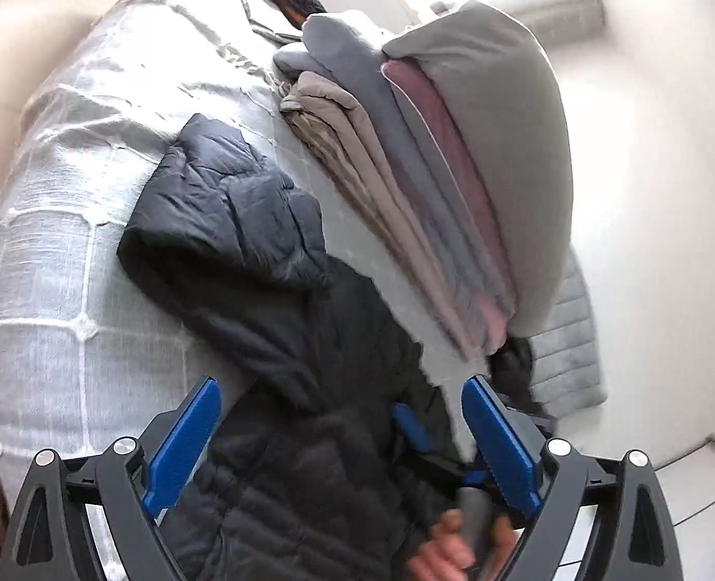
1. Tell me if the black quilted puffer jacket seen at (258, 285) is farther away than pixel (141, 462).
yes
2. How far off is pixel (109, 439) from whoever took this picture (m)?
around 0.114 metres
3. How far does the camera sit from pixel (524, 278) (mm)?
around 722 millimetres
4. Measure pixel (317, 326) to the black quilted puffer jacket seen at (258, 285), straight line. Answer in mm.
around 88 millimetres
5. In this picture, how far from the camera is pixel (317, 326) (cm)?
around 28.5 centimetres
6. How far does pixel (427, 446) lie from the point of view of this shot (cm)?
around 27.3 centimetres
